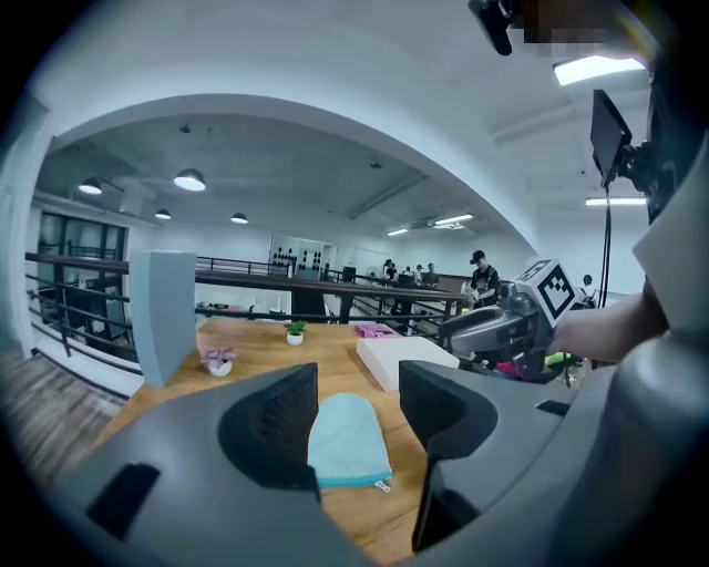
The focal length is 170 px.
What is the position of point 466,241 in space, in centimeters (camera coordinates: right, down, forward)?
(365.7, -130.1, 482.4)

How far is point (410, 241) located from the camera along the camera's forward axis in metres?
6.050

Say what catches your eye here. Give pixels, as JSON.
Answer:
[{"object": "pouch", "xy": [347, 440]}]

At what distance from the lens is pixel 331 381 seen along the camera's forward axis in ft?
1.458

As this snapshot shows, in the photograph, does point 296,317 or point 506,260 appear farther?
point 506,260

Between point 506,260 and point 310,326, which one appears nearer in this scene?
point 310,326

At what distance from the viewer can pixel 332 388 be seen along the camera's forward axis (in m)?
0.417

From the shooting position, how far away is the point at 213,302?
528.5 centimetres

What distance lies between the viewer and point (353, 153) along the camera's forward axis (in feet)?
9.545

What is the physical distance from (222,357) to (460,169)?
2213 millimetres

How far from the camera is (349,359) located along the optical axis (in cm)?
58.9

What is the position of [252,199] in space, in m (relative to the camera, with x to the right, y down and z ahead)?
(-3.657, -2.897, 5.027)

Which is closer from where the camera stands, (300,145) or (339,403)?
(339,403)

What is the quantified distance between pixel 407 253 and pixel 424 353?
232.58 inches

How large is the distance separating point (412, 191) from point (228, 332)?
4.704 meters

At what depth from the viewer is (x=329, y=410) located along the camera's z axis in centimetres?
28.7

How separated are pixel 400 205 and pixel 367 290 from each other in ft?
15.350

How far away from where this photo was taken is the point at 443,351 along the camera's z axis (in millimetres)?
601
